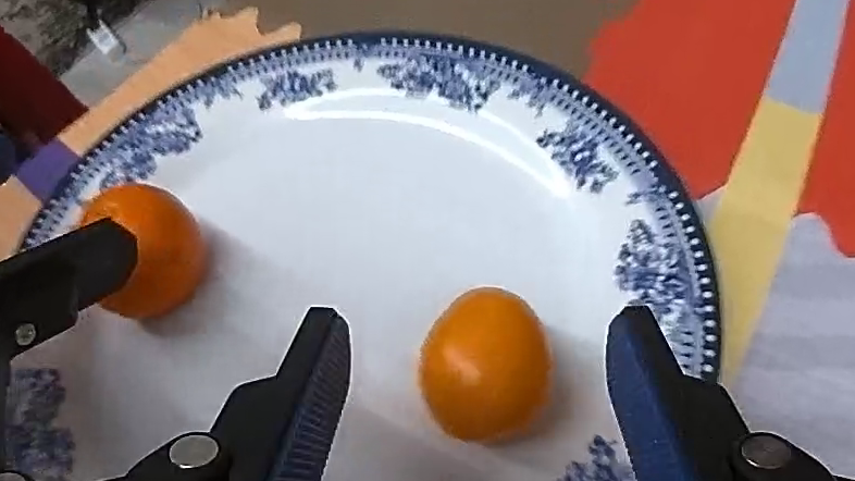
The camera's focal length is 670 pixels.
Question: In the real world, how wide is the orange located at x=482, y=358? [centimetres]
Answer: 3.0 cm

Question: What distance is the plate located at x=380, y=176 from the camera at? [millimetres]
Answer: 219 mm

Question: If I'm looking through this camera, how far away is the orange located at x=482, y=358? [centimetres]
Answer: 14.0 cm

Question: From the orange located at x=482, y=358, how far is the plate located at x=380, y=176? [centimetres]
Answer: 9.3 cm

